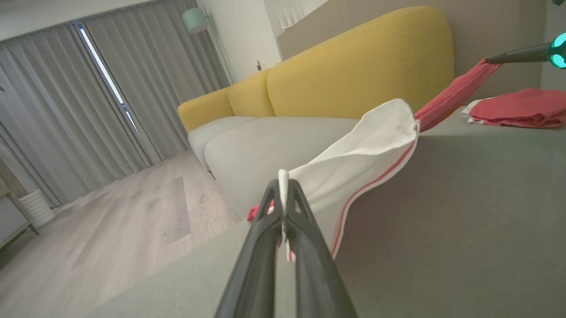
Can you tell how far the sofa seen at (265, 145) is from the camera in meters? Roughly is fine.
0.8 m
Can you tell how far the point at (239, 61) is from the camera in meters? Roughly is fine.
2.6 m
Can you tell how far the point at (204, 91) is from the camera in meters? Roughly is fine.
3.3 m
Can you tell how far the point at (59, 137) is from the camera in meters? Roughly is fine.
2.7 m
